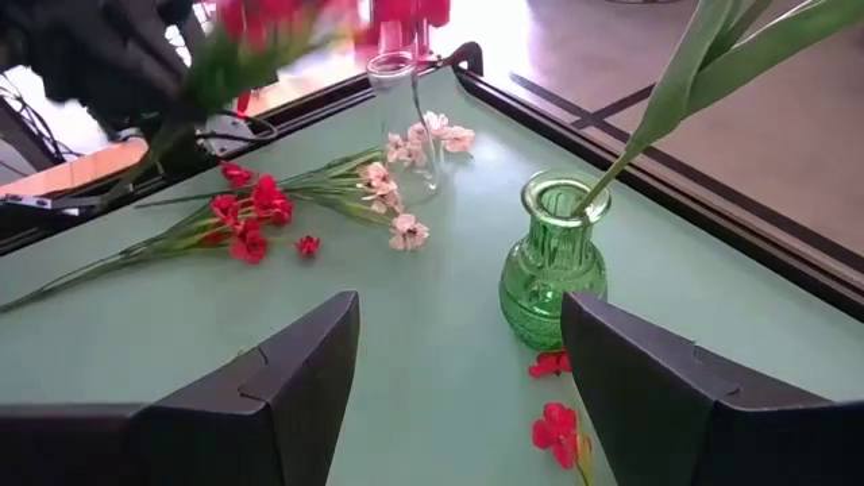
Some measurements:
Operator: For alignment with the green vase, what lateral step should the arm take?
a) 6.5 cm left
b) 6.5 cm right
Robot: b)
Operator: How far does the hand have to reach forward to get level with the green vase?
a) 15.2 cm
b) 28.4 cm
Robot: a)
